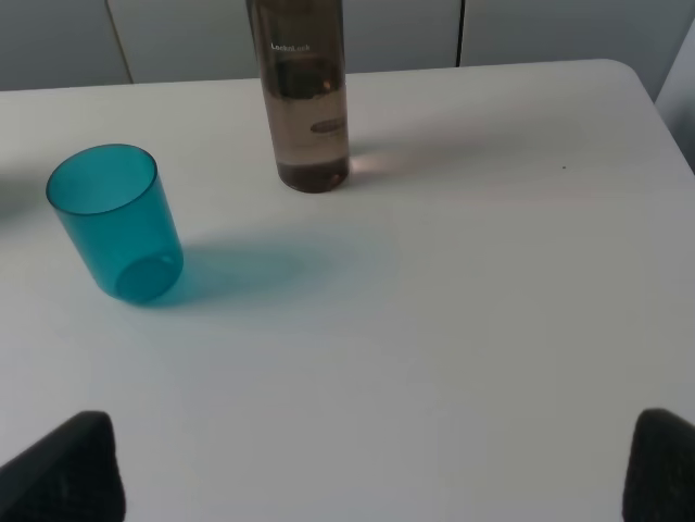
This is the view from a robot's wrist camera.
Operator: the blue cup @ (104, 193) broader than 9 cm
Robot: No.
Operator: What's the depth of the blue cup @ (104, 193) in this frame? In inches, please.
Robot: The camera is 17.7 in from the blue cup @ (104, 193).
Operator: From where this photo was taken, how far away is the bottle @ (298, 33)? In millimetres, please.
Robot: Depth: 429 mm.
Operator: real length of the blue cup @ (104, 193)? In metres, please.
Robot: I'd guess 0.106 m.
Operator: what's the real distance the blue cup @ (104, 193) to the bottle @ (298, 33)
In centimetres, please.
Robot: About 16.7 cm, straight-line.
